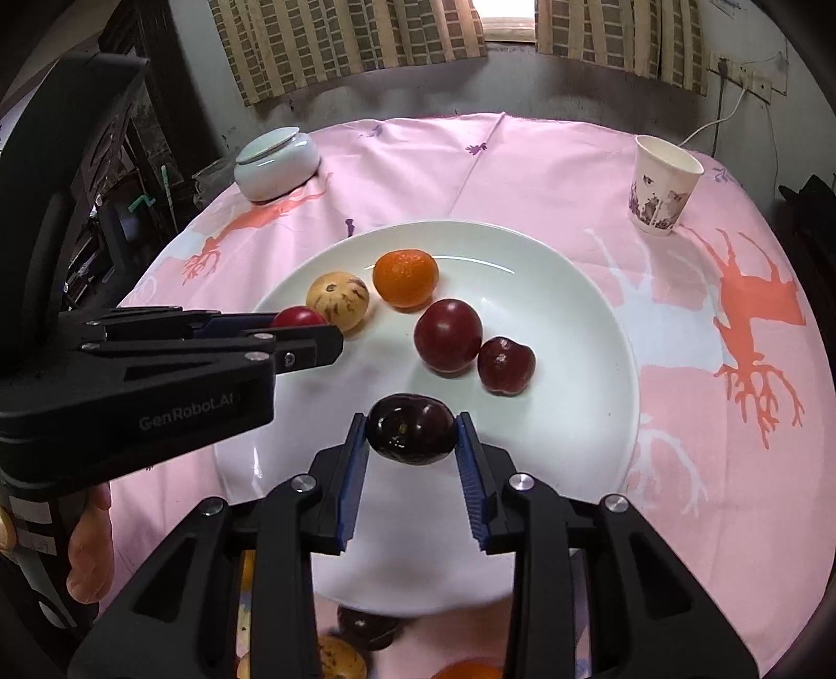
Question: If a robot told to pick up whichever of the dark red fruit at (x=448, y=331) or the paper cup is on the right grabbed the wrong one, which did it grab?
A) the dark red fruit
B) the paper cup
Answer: A

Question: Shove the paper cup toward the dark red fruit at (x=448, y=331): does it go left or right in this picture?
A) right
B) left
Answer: B

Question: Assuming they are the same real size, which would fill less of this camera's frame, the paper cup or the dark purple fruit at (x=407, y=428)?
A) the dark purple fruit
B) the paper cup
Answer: B

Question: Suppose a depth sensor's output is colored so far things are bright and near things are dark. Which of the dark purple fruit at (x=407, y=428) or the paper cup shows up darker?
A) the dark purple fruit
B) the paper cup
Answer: A

